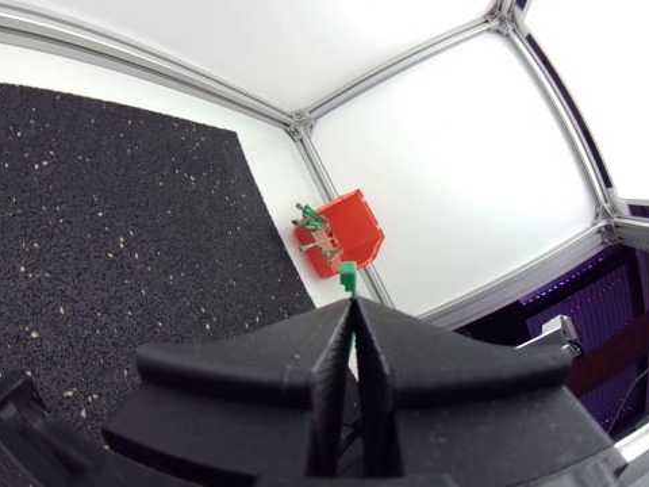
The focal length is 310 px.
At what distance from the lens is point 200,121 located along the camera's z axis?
49.6 cm

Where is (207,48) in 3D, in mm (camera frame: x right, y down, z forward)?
(-223, -348, 448)

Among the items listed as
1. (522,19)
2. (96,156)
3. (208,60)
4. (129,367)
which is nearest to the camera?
(129,367)

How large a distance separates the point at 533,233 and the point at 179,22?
0.97 metres

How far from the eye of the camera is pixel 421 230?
851 mm

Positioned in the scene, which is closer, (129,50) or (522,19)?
(129,50)

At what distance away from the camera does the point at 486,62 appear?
2.279ft

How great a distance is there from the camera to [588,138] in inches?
25.72

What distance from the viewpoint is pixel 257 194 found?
55.0 centimetres

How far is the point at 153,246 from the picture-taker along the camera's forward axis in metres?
0.30

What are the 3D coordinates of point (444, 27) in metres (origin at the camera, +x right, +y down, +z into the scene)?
(0.335, -0.621, 0.675)

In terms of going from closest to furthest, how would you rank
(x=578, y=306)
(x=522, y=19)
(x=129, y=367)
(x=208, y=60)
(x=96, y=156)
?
(x=129, y=367) → (x=96, y=156) → (x=208, y=60) → (x=522, y=19) → (x=578, y=306)

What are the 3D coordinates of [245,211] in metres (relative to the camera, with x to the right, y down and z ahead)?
(-0.131, -0.051, 0.493)

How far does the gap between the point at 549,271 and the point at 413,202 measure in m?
0.46

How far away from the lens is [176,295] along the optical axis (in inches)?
11.90

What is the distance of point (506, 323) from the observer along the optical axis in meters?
1.75

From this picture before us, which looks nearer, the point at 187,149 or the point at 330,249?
the point at 187,149

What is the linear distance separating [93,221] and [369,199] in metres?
0.75

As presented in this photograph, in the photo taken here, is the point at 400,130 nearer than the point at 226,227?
No

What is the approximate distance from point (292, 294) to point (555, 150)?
80.8 cm

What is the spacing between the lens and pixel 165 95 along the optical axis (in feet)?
1.40

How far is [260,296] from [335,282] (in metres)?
0.31

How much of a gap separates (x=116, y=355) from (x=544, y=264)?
93.2 centimetres
